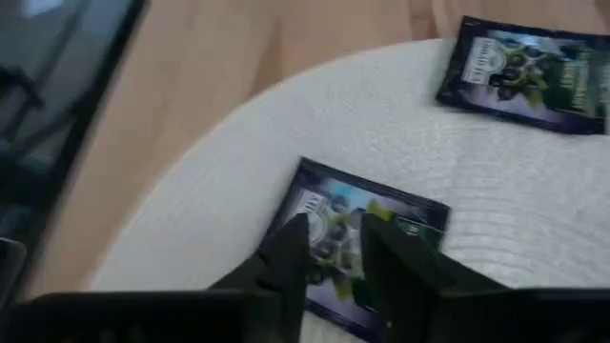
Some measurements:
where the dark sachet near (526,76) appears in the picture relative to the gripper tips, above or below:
Above.
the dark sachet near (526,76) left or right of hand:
Right.
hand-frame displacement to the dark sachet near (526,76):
Right by 10.2 cm, up by 4.6 cm, forward by 7.1 cm.
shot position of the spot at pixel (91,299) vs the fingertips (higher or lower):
Lower.
